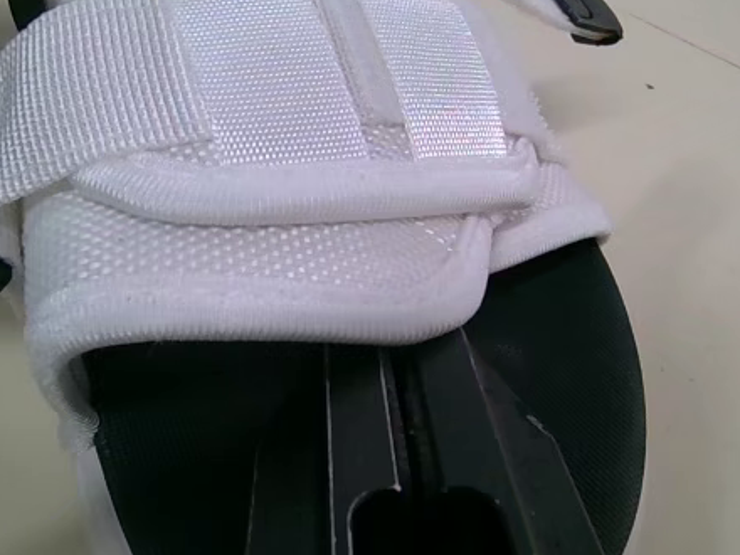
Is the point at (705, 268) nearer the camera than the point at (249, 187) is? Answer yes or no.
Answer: no
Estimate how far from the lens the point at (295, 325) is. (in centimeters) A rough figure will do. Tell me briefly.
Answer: Estimated at 7 cm.
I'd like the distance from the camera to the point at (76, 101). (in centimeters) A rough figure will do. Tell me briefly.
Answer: The camera is 8 cm from the point at (76, 101).
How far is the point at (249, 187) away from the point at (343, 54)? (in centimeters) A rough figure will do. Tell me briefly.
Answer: Roughly 3 cm in a straight line.
